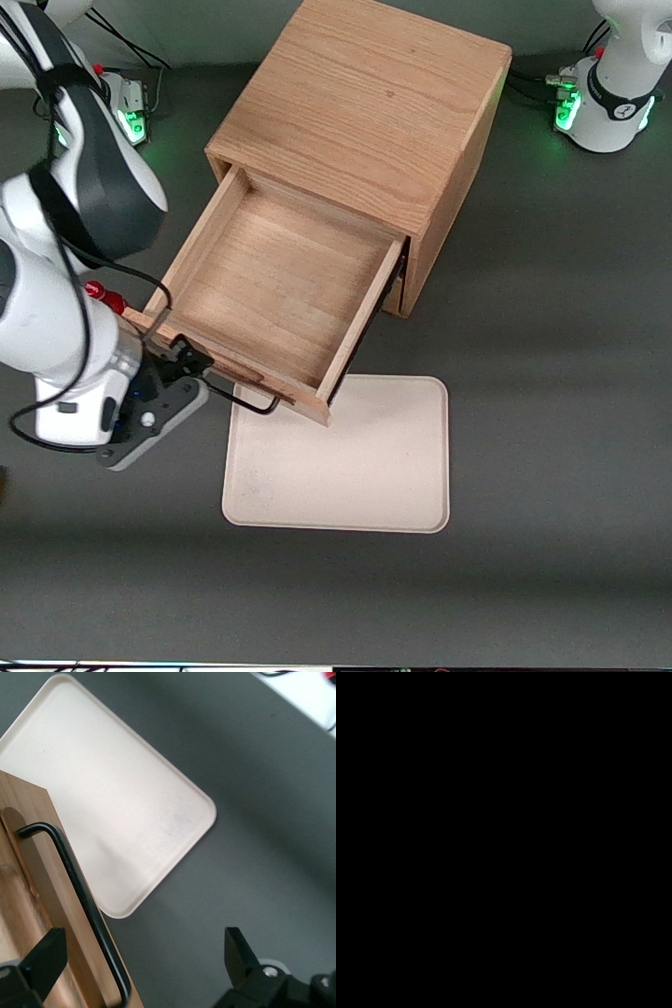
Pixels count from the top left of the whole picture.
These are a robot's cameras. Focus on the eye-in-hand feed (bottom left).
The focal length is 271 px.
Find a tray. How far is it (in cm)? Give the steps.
Pixel: (114, 798)
Endpoints: (13, 724), (172, 869)
Apparent size = √((172 - 13)² + (869 - 724)²) = 215 px
Real size ≈ 39.2 cm
Distance from the camera = focal length · real size / apparent size = 271 · 39.2 / 215 = 49.4 cm
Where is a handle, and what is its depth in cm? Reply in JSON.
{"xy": [82, 896], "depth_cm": 19.1}
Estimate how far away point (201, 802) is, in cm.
46.8
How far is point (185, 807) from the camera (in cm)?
47.1
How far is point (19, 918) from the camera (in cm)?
16.4
